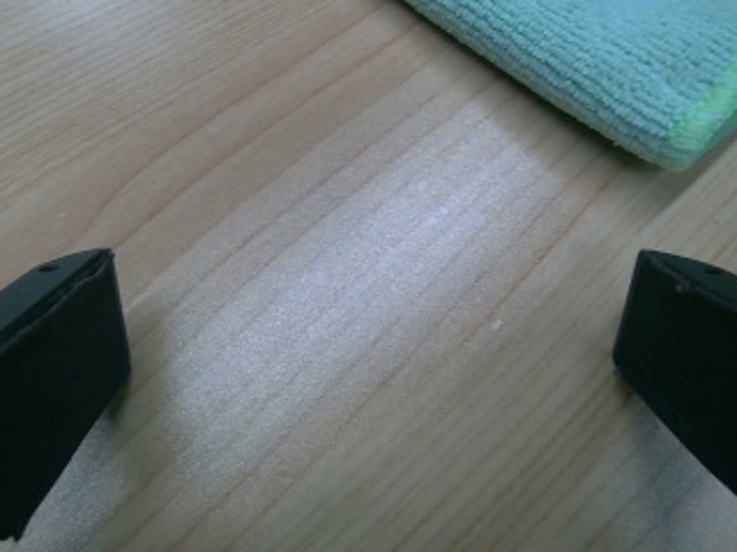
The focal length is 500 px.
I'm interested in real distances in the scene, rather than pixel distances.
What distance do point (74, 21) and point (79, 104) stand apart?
0.028m

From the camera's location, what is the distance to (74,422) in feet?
0.224

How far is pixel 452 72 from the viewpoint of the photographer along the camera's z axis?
12.7 centimetres

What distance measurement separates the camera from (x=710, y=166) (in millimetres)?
120

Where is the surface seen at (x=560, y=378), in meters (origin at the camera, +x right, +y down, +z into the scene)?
(0.037, 0.020, 0.098)

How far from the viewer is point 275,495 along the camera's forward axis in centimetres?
8.6

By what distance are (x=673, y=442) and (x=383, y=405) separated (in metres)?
0.054

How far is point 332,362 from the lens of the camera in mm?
96

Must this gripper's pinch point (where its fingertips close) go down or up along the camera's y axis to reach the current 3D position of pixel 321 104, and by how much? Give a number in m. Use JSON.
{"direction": "up", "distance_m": 0.037}

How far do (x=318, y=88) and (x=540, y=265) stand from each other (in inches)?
2.63

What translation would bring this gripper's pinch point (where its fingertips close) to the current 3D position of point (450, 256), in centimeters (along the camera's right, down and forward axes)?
(1.9, 0.0, -0.1)

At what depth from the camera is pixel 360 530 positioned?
0.085 metres

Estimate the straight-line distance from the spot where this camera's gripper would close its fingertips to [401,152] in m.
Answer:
0.027

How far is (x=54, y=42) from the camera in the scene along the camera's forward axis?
0.402ft

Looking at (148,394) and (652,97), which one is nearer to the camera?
(148,394)

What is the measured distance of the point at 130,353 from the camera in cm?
9.4

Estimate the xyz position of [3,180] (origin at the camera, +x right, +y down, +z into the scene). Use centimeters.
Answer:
(-8.2, -2.1, 10.6)

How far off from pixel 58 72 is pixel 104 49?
13mm

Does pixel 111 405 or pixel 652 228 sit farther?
pixel 652 228

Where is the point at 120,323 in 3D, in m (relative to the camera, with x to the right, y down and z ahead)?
(-0.041, 0.008, 0.080)

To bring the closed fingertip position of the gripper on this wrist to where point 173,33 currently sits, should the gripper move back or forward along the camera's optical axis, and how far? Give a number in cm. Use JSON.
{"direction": "forward", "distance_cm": 1.8}

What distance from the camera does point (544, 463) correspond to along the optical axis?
9.2cm

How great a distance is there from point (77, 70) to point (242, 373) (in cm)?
8.9

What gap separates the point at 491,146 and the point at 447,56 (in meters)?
0.029

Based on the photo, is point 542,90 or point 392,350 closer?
point 392,350
